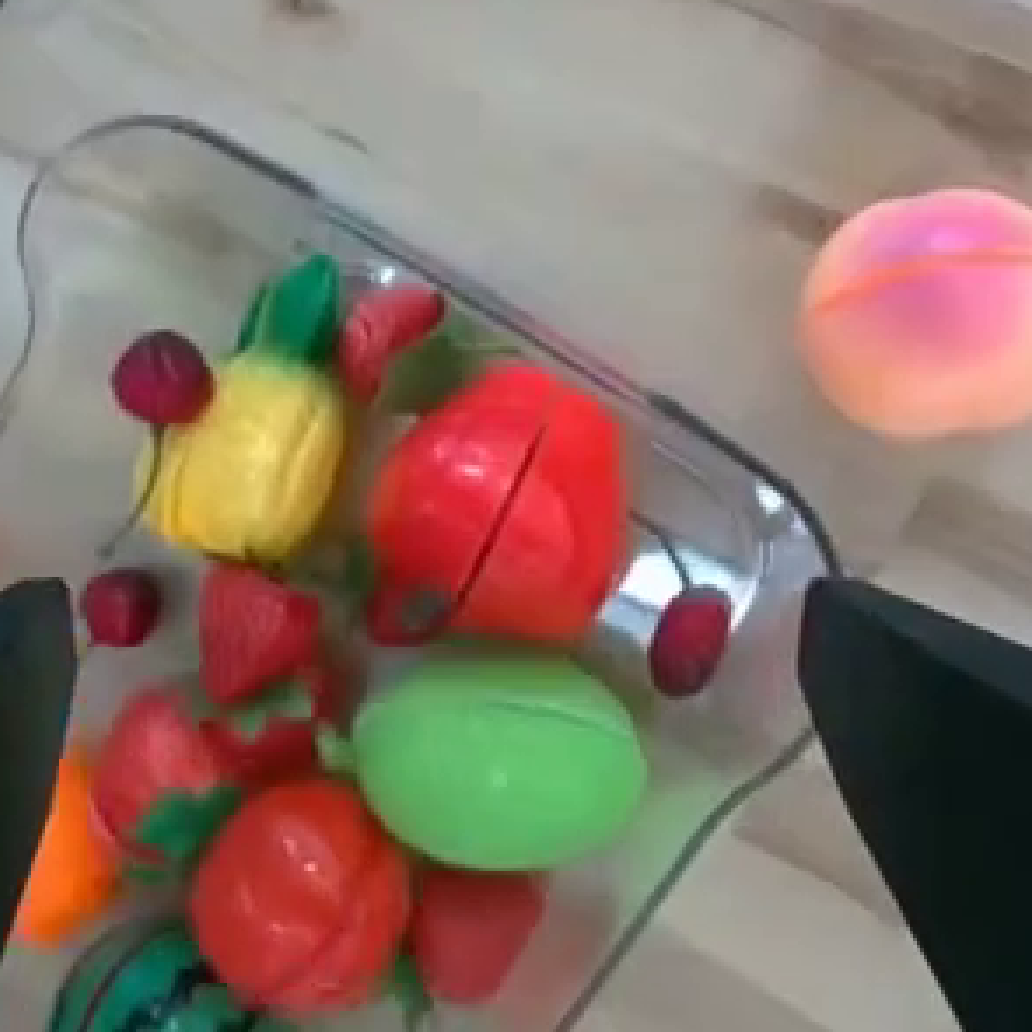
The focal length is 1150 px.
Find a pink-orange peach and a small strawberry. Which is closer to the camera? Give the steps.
Pink-orange peach: pixel (939, 334), depth ≈ 22.3 cm
Small strawberry: pixel (253, 613), depth ≈ 27.4 cm
Depths: 22.3 < 27.4
Closer to the camera: pink-orange peach
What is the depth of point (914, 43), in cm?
26.2
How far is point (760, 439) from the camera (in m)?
0.276
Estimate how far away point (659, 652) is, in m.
0.267
